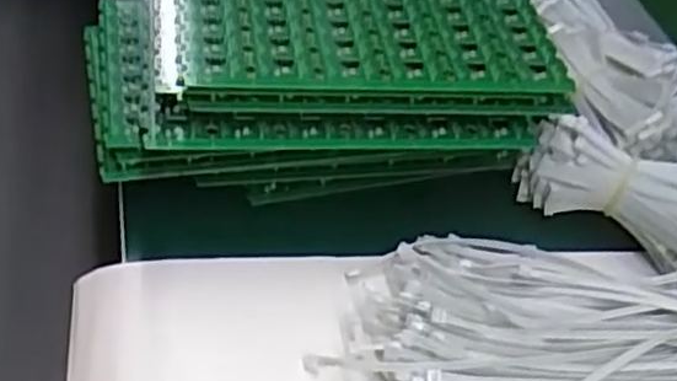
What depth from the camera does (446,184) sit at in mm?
441

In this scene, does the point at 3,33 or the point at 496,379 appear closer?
the point at 496,379

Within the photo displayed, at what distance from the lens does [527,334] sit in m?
0.35

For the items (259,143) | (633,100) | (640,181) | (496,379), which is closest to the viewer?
(496,379)

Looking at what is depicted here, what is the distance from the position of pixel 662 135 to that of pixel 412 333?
189 millimetres

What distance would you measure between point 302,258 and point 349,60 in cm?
9.7

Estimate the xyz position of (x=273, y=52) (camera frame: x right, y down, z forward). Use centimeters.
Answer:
(-3.1, -6.4, 37.9)

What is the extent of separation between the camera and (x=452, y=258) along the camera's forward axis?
38.8 centimetres

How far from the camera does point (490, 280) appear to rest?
37.3 centimetres

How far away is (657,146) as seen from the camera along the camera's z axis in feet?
1.43

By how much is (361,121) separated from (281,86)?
0.136ft

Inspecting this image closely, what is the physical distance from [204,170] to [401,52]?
0.364ft

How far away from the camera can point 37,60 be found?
1.58m

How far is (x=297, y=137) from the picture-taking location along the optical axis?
1.217ft

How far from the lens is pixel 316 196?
0.42 meters

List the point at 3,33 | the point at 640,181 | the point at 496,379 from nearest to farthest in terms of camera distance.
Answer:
the point at 496,379 → the point at 640,181 → the point at 3,33

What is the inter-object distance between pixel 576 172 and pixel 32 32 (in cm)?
139.4

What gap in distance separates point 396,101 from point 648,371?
0.16 meters

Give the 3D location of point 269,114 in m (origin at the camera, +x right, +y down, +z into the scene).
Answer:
(-0.032, -0.034, 0.369)

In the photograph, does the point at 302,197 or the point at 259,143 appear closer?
the point at 259,143

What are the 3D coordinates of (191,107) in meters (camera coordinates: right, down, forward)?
(-0.068, -0.038, 0.367)

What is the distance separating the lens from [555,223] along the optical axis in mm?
421

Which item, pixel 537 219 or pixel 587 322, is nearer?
pixel 587 322
